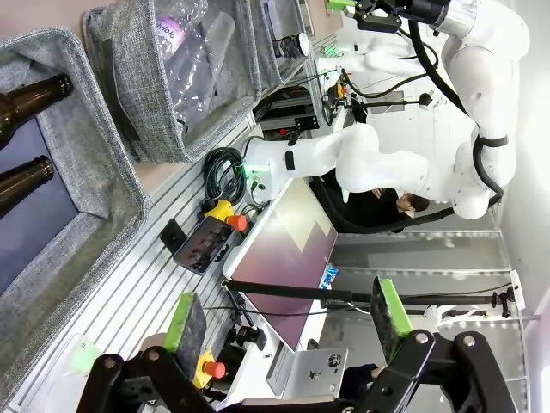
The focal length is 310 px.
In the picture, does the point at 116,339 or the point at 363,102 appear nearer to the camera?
the point at 116,339

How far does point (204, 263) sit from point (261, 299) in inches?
12.68

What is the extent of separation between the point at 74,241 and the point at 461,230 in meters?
4.033

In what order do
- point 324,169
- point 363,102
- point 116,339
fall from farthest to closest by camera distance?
point 363,102, point 324,169, point 116,339

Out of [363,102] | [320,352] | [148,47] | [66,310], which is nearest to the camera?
[66,310]

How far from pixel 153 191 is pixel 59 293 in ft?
0.692

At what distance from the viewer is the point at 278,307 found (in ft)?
3.009

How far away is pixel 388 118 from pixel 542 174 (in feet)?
5.903

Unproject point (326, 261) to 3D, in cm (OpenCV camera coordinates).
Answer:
(20.4, 19.8, 121.3)

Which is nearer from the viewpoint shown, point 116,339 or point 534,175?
point 116,339

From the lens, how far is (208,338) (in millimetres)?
758

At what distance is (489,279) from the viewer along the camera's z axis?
285.2cm

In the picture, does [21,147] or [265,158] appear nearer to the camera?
[21,147]

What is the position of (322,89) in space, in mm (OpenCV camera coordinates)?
(293, -752, 1822)

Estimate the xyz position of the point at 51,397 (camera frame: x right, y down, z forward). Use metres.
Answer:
(-0.354, 0.293, 0.333)

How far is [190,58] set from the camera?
18.52 inches

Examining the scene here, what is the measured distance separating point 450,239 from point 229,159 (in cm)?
344.0

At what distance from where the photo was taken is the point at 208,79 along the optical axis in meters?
0.519

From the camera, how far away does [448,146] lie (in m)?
3.154

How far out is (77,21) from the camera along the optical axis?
0.890 ft

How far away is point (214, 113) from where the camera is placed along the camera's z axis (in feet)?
1.679

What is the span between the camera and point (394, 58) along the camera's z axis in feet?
5.430

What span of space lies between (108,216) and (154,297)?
1.123ft
